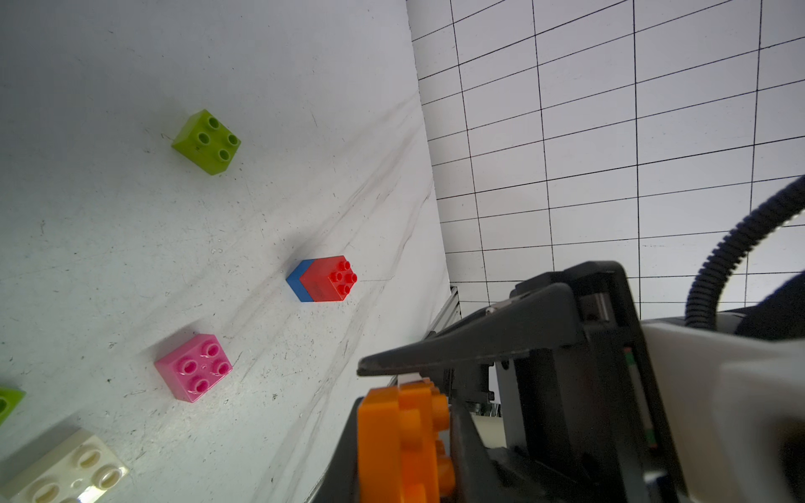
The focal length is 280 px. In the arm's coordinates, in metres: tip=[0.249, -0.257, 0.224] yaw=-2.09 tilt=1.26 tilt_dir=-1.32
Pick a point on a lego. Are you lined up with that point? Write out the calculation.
Lego: pixel (197, 365)
Where the gripper would land if it went straight down: (416, 412)
Error right in the picture ~ 0.033 m, ignoring height (the point only appears left of the landing spot because of the viewpoint)
Error up in the picture ~ 0.003 m
Picture right, in the arm's axes = (cos(yaw), sin(yaw)) = (cos(-2.09), sin(-2.09)) = (-0.496, -0.868)
Picture up, in the arm's axes = (-sin(yaw), cos(yaw)) = (0.868, -0.496)
Move = error right * picture right + error up * picture up = 0.033 * (-0.496, -0.868) + 0.003 * (0.868, -0.496) = (-0.014, -0.030) m
Goal = tip + move = (0.249, -0.257) + (-0.014, -0.030) = (0.235, -0.287) m
Length of the move = sqrt((-0.014)**2 + (-0.030)**2) = 0.033 m
Lined up (within 0.02 m)? 0.033 >= 0.02, so no
